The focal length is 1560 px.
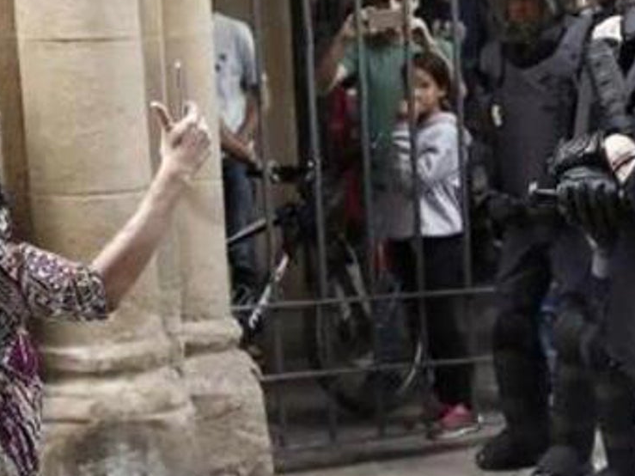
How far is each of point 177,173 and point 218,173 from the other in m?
2.73

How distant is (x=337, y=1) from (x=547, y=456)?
3107 mm

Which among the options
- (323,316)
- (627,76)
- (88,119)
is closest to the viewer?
(627,76)

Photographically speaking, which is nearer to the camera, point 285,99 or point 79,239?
point 79,239

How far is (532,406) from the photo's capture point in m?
6.01

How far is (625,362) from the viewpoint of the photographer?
11.4 ft

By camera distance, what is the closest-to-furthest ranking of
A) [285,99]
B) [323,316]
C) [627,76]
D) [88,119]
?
1. [627,76]
2. [88,119]
3. [323,316]
4. [285,99]

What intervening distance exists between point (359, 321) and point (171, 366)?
150 cm

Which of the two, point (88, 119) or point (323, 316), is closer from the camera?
point (88, 119)

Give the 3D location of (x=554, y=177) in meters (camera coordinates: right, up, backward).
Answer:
(0.57, 0.15, -3.77)

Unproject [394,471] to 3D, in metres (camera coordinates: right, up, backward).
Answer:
(0.30, -0.90, -6.08)

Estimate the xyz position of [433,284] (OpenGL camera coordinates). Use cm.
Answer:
(47, -19, -638)

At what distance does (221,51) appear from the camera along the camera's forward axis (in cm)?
687

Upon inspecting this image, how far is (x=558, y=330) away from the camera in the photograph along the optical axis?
562 cm

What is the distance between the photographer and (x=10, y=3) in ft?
17.2

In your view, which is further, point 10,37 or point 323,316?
point 323,316

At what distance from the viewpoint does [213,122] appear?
220 inches

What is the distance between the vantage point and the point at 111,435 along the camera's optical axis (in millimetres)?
5271

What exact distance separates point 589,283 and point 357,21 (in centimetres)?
133

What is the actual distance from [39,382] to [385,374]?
130 inches

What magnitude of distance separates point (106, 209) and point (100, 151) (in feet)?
0.64

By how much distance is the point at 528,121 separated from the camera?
5683 millimetres

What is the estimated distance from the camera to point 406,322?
6.40 m
